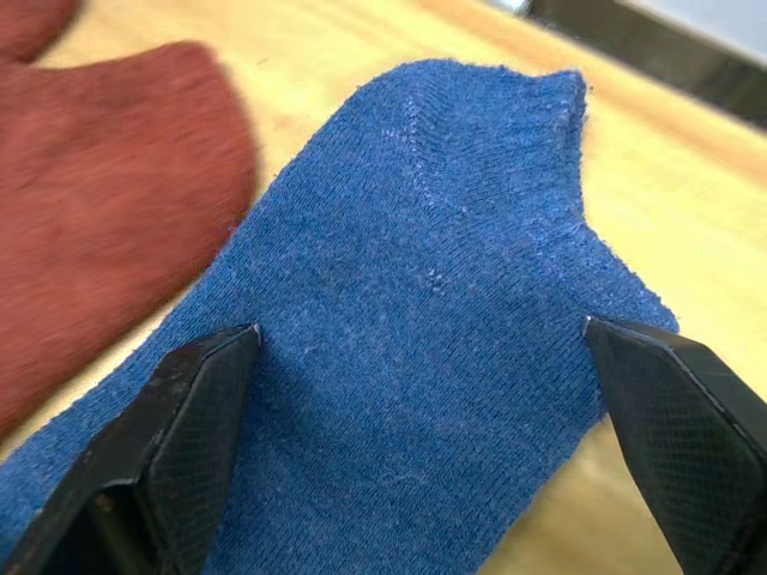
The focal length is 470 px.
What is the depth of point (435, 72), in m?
0.123
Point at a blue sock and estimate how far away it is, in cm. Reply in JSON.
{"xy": [420, 268], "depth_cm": 10.3}
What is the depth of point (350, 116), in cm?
11.9
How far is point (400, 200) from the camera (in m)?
0.108
